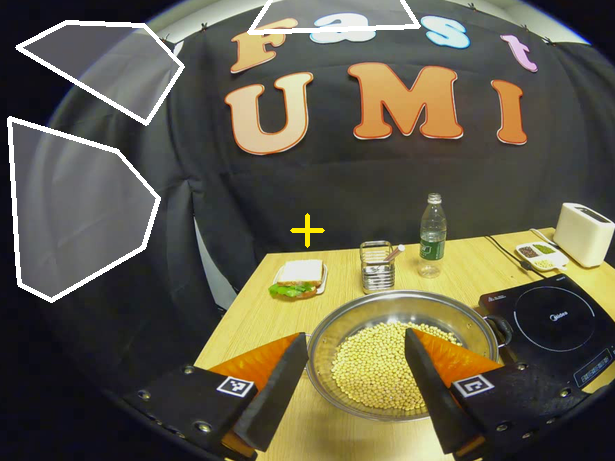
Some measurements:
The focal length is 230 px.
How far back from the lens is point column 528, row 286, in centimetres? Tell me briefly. 26.0 cm, roughly.
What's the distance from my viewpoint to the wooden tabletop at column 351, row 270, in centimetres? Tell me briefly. Depth: 58.9 cm.
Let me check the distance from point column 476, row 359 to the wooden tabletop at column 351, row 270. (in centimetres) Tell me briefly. Approximately 52.0 cm.
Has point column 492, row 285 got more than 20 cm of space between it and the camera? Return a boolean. True
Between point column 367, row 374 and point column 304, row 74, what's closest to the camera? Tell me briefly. Closer: point column 367, row 374
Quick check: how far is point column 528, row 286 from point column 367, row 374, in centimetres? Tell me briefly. ~37.0 cm
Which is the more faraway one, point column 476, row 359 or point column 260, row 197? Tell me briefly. Point column 260, row 197 is the more distant one.
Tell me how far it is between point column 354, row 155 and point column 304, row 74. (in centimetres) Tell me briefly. About 35.5 cm, straight-line.
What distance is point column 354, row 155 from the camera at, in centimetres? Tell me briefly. Roughly 63.8 cm from the viewpoint.
